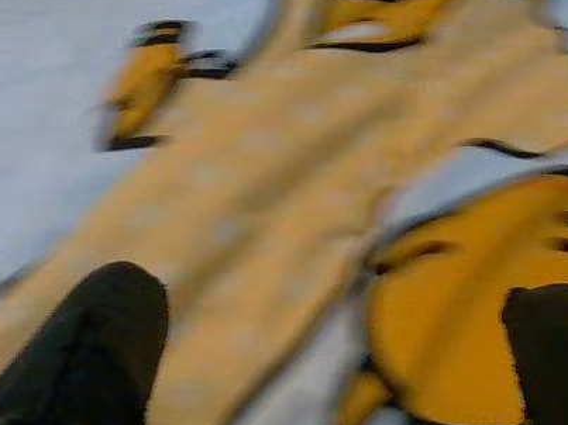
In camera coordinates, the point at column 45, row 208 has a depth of 27.4 cm.
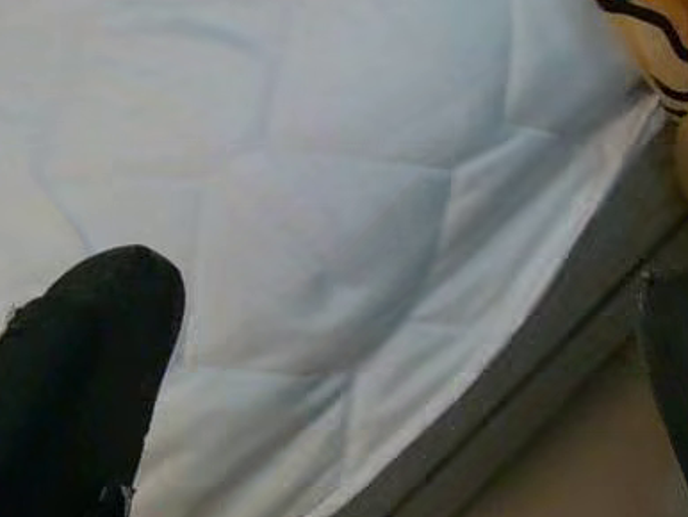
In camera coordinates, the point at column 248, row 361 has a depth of 33.1 cm.
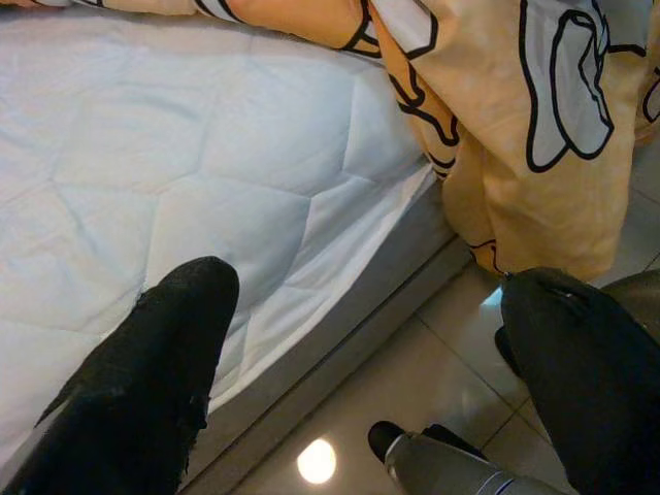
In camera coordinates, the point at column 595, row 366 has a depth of 7.0 cm.
